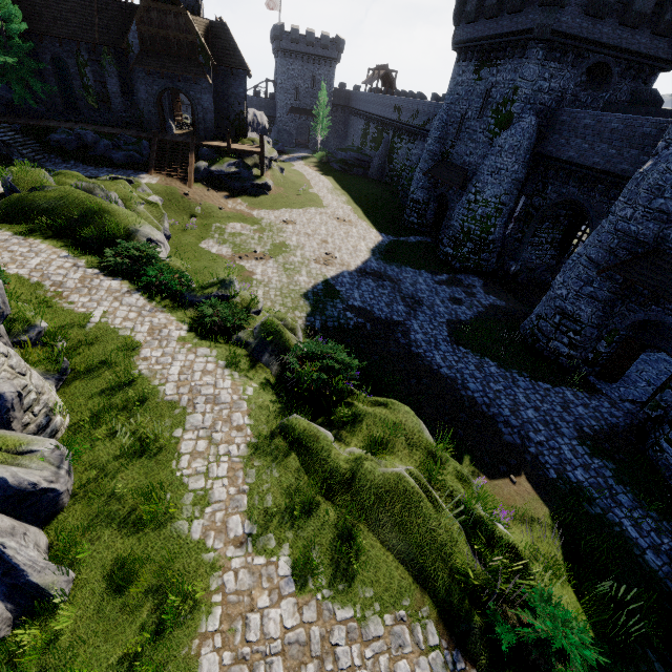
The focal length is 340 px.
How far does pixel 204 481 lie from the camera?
7566 millimetres

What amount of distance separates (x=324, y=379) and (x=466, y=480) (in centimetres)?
479

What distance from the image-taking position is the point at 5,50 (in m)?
26.0

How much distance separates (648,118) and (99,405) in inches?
1031

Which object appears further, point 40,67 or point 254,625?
point 40,67

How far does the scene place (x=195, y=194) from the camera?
27297 millimetres

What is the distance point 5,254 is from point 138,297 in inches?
198

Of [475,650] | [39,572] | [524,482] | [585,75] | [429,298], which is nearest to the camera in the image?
[39,572]

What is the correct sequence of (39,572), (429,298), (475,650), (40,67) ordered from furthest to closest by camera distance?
(40,67), (429,298), (475,650), (39,572)

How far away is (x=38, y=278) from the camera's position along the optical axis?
1195 centimetres

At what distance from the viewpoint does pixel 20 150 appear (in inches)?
980

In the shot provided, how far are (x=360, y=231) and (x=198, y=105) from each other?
1875cm

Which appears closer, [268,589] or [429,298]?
[268,589]

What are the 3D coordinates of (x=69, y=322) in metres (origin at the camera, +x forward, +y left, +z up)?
(10.69, 8.47, 0.42)

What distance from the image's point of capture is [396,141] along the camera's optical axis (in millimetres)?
45469

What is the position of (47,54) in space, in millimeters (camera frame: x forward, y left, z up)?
(28609, 24541, 24005)

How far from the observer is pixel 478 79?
24672 mm

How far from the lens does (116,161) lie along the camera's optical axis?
27.3 meters

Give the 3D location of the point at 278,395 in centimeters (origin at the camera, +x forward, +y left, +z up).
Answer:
(1047, 178, -185)

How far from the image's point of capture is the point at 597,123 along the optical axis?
19094 mm

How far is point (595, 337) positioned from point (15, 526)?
21.4 meters

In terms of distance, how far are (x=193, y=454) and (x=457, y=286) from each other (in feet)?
68.3

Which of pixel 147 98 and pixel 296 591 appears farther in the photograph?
pixel 147 98
